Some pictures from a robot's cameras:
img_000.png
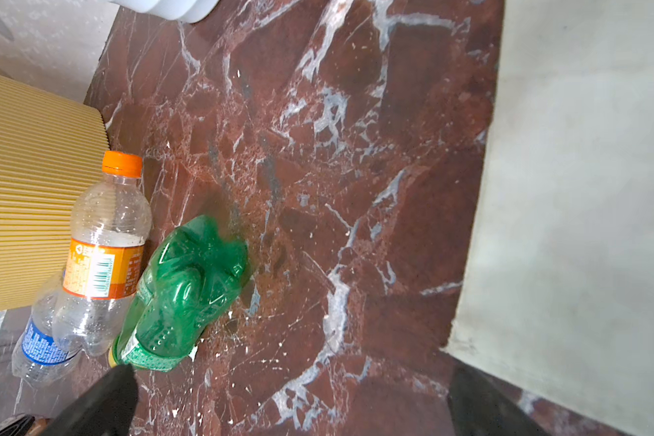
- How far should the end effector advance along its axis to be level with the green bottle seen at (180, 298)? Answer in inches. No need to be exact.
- I'd say 3 in.
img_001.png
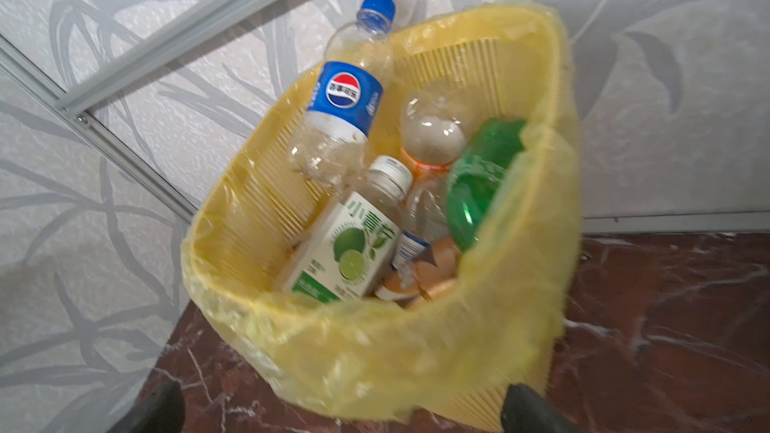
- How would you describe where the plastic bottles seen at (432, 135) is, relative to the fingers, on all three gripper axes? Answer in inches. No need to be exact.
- You'd move 3 in to the right, 0 in up and 9 in forward.
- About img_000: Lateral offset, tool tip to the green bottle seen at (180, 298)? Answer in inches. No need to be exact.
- My estimate is 2 in to the left.
